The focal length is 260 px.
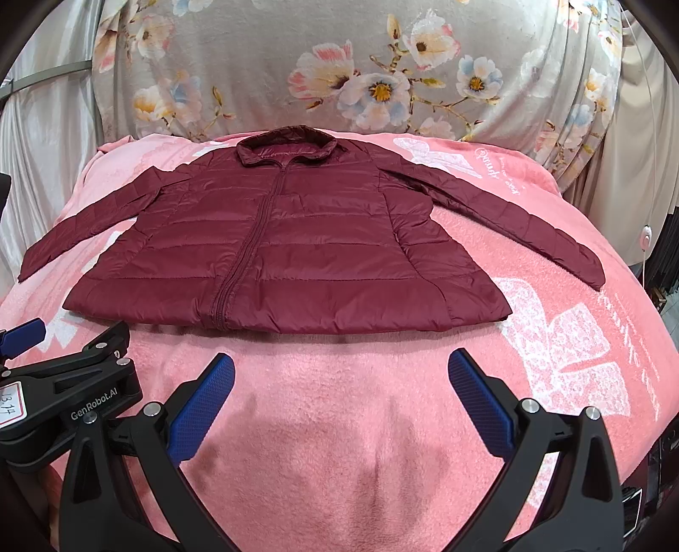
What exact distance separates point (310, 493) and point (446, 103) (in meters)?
0.89

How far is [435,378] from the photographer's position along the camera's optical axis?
191 mm

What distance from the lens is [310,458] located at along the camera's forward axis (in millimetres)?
143

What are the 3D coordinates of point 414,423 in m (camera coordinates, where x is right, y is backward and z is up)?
(0.055, -0.163, -0.109)

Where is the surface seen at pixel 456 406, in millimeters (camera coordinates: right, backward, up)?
(92, -171, -103)

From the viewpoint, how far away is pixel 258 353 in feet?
0.67

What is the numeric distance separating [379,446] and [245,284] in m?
0.17

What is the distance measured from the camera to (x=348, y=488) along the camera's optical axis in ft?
0.42

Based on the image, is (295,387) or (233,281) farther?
(233,281)

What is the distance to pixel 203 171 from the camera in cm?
48.6

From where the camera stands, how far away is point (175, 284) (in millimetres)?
218

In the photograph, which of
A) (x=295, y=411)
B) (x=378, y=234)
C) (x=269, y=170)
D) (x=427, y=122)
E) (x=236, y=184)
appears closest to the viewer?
(x=295, y=411)

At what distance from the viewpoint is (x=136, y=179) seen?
0.45m

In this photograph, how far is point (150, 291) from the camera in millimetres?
208

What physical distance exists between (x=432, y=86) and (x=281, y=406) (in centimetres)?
82.0

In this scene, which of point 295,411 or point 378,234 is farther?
point 378,234

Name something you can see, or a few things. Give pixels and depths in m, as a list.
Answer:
- floral cloth (340,77): 0.555 m

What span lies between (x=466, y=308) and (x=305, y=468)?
18.6cm
